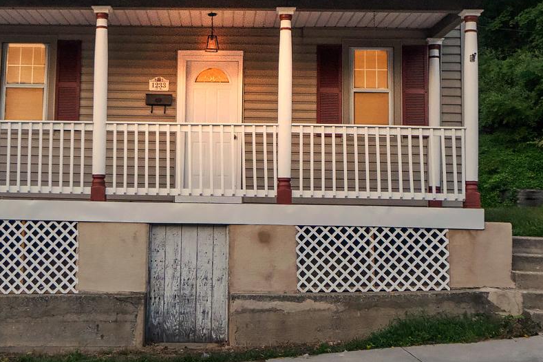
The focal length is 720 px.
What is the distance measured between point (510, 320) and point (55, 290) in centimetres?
552

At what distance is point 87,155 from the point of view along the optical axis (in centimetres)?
1026

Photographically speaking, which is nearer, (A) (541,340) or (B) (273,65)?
(A) (541,340)

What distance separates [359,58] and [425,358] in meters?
5.23

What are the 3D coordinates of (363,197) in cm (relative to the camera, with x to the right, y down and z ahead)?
(113, 20, 928)

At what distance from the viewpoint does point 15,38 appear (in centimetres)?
1104

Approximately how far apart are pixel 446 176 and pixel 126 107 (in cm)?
494

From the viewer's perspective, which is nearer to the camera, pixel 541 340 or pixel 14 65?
pixel 541 340

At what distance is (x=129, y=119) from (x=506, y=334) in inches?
243

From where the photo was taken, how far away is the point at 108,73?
36.5 feet

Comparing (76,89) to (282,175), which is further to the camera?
(76,89)

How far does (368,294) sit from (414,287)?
0.61 meters

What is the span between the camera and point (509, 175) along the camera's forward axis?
19939 mm

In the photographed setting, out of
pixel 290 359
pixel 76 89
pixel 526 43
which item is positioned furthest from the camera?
pixel 526 43

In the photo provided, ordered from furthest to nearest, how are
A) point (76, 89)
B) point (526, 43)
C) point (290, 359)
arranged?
point (526, 43) > point (76, 89) > point (290, 359)

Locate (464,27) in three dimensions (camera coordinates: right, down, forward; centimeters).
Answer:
(255, -208, 987)

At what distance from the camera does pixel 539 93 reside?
2207cm

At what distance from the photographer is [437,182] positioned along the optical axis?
9.49 metres

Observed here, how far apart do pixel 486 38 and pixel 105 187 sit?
21.4 m

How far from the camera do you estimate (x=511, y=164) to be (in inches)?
805

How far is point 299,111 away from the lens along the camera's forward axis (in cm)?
1140

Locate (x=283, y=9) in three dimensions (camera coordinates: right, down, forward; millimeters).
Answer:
(144, -2271, 9466)

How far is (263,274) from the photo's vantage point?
9.00 meters
